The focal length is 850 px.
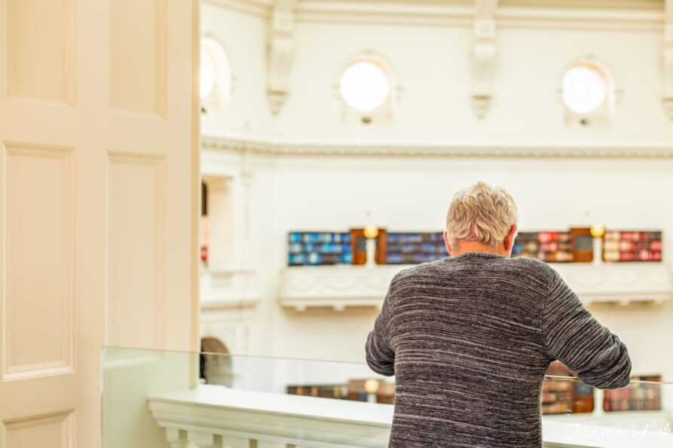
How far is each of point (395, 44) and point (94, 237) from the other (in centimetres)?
1582

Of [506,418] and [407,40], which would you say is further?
[407,40]

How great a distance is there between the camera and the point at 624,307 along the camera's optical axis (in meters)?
18.9

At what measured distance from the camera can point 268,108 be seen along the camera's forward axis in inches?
705

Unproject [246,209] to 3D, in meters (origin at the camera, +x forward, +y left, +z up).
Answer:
(17.52, 1.84, 0.29)

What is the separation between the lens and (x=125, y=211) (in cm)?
326

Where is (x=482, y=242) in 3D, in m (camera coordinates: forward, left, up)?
(2.22, -0.38, -0.05)

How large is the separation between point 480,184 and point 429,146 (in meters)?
16.1

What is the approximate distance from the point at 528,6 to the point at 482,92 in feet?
7.18

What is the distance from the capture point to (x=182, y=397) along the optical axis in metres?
3.08

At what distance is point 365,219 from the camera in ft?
59.7

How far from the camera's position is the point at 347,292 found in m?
17.6

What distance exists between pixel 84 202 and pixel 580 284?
53.8 ft

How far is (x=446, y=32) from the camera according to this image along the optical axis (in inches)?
722

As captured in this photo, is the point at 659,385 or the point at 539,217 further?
the point at 539,217

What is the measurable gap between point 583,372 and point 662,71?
61.3 ft

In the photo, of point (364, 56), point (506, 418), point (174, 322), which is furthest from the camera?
point (364, 56)

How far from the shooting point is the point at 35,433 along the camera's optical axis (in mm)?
3018

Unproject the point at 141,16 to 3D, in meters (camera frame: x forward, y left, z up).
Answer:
(3.36, 0.77, 0.82)

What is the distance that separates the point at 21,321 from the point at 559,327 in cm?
189

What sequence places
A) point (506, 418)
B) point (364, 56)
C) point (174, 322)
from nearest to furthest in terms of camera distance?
1. point (506, 418)
2. point (174, 322)
3. point (364, 56)

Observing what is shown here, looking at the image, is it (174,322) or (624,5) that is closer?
(174,322)

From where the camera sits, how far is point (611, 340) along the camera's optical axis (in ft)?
6.70
